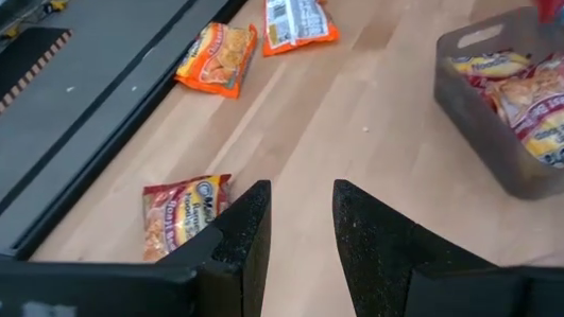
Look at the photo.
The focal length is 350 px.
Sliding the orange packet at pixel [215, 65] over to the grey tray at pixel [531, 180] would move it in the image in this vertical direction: down.
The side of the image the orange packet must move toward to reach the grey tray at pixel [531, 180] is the right.
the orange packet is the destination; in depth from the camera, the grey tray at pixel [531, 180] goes farther
